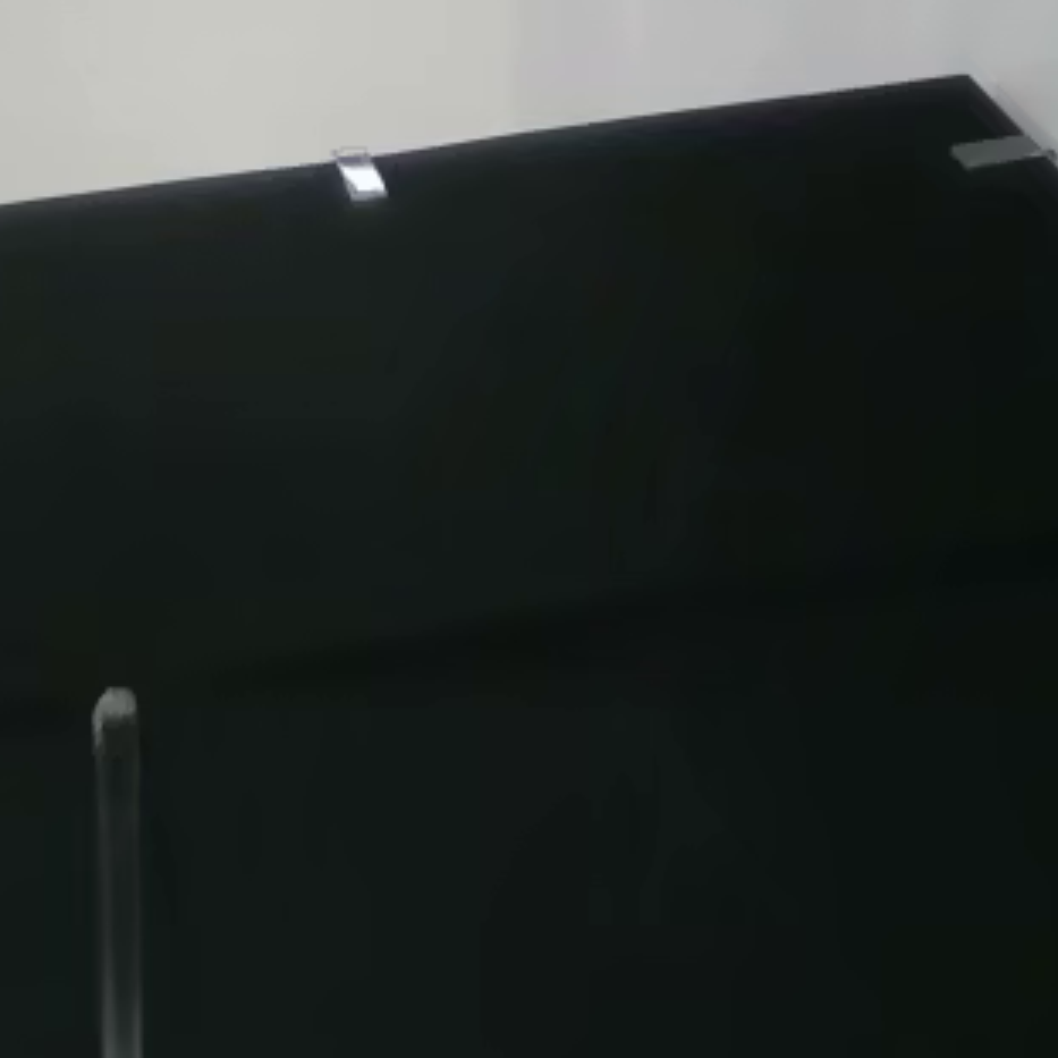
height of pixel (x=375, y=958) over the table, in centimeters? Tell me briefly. It's 0.0 centimeters up.
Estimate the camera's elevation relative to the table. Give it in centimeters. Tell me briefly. The camera is at 53.4 centimeters.
